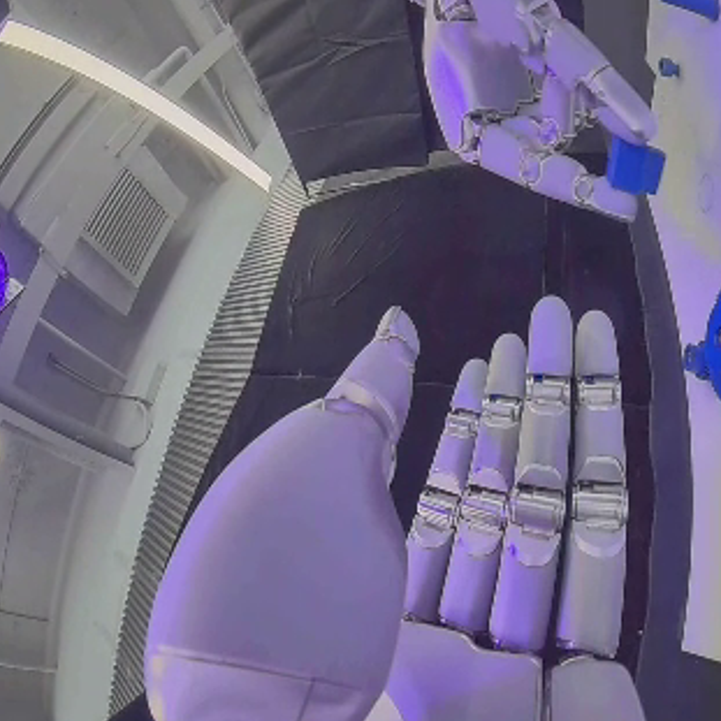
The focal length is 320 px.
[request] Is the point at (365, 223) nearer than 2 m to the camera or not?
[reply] yes
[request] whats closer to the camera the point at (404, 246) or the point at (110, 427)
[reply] the point at (404, 246)
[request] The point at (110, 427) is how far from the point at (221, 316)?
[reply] 1.363 m
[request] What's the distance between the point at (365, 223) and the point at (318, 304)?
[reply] 0.322 m
